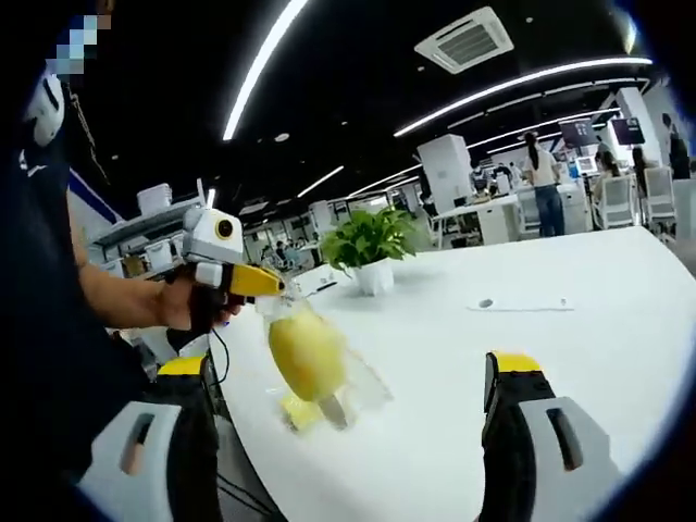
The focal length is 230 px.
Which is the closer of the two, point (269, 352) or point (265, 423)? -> Point (265, 423).
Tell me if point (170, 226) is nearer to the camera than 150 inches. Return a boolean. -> True
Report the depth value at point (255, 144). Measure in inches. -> Approx. 119.5 inches.
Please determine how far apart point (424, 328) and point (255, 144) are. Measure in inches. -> Approx. 140.7 inches.
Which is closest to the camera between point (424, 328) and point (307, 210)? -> Point (424, 328).
